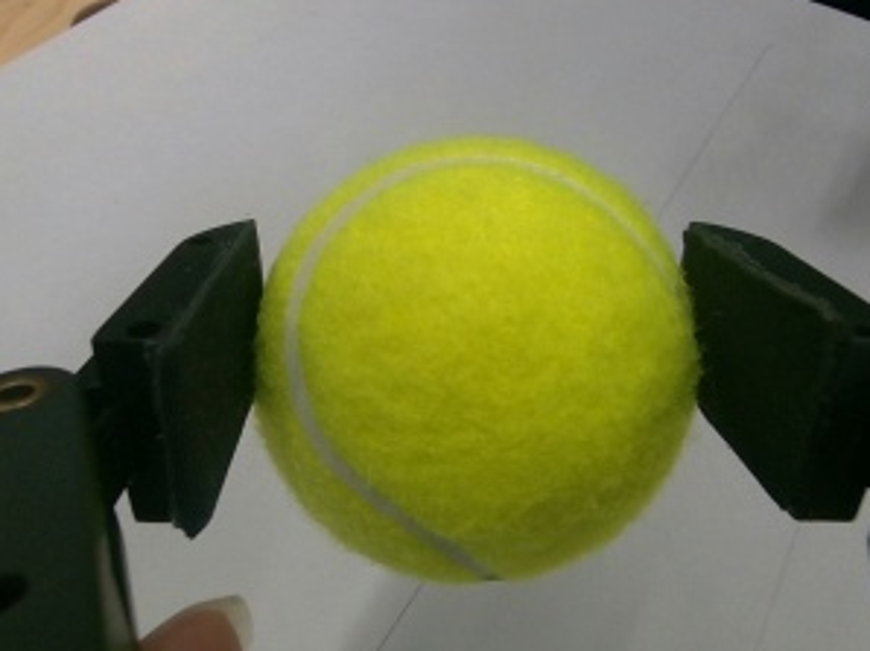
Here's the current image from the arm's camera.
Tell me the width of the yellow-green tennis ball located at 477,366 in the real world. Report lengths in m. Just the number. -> 0.068
